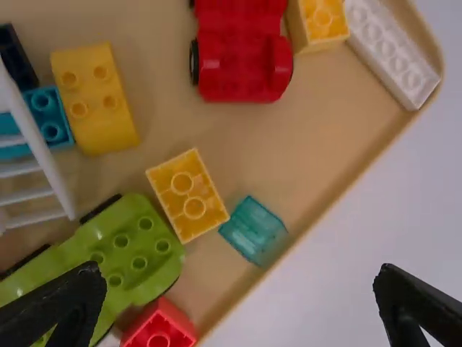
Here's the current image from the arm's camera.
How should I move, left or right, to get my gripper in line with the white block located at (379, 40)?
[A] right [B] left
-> [A] right
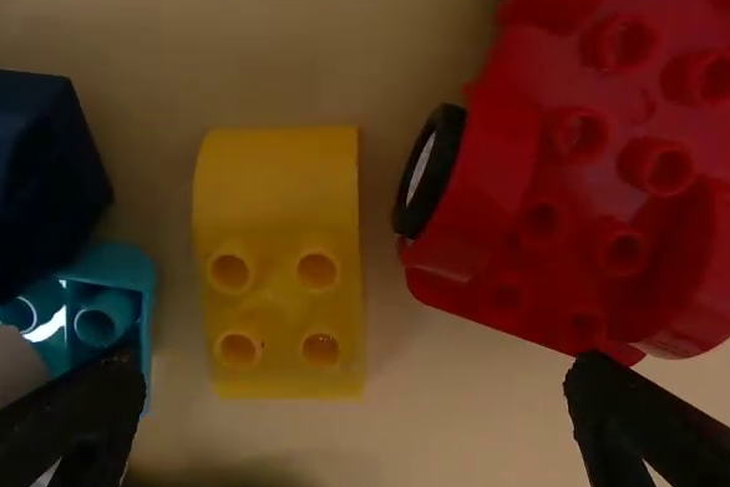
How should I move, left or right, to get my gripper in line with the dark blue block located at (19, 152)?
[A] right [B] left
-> [B] left
